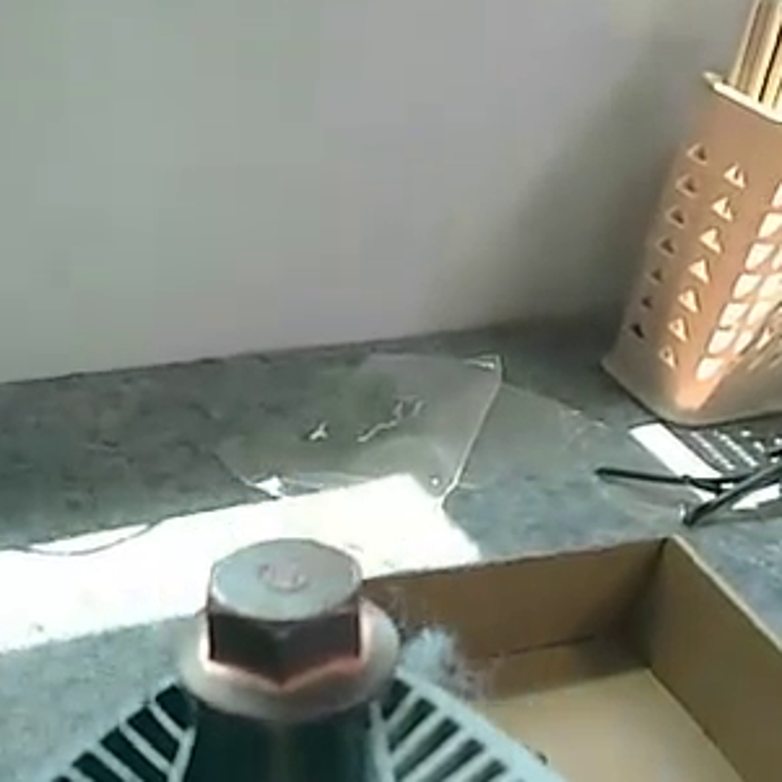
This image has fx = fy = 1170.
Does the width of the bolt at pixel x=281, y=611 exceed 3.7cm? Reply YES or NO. NO
